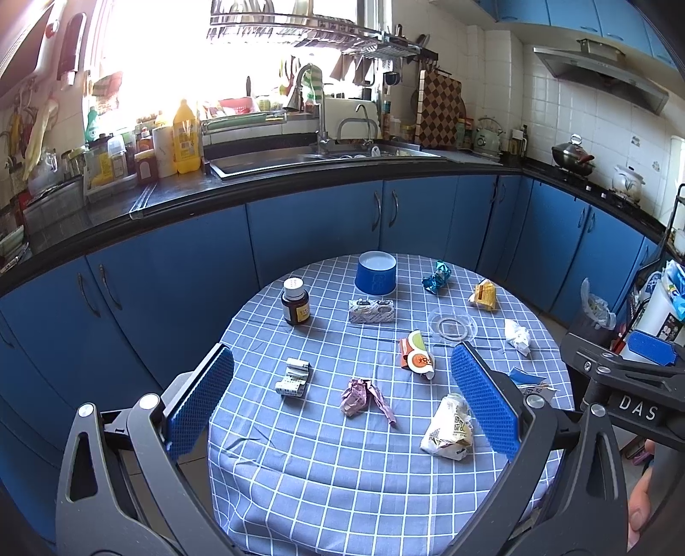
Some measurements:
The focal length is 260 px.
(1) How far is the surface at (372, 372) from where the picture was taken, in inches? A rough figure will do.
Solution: Somewhere near 14in.
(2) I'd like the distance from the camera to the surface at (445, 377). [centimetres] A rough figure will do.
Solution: 33cm from the camera.
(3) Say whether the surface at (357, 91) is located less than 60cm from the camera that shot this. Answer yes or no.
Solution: No.
